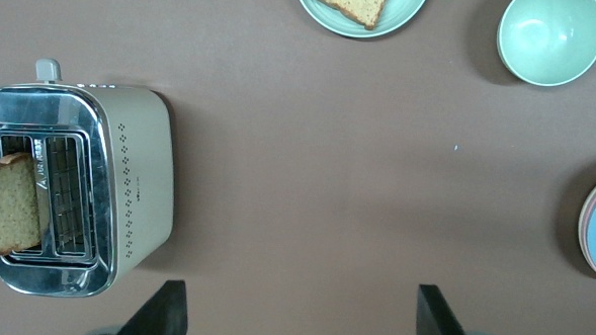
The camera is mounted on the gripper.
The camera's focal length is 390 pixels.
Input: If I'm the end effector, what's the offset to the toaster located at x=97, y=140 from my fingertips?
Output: Left by 9.8 in, up by 2.2 in, forward by 11.0 in.
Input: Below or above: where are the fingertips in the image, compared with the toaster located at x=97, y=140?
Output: Below.
